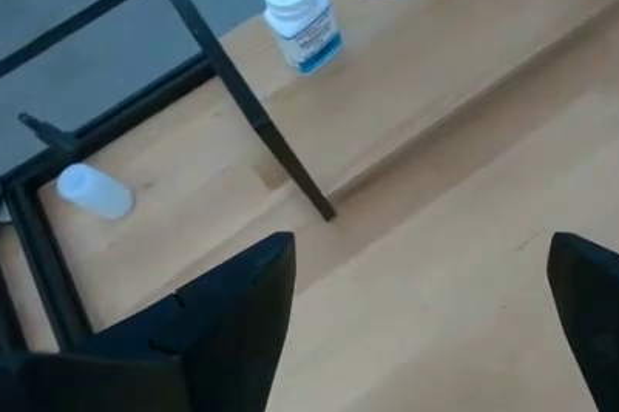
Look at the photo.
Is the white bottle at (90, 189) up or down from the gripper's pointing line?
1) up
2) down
2) down
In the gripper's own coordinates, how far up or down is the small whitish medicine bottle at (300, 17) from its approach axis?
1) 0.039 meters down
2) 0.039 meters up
2) 0.039 meters up
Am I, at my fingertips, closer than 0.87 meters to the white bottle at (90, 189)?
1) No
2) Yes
2) Yes
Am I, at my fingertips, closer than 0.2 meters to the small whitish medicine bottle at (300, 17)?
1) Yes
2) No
2) No
